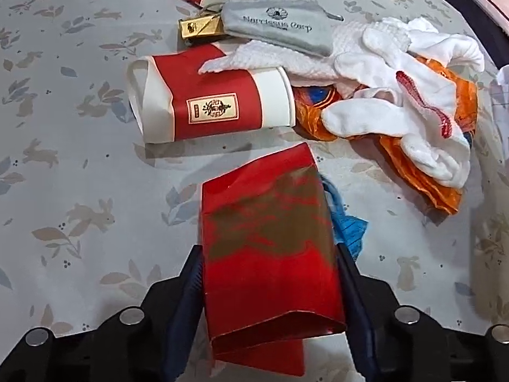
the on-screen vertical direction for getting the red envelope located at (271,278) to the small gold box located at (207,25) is up
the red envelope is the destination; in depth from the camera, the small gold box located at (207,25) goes closer
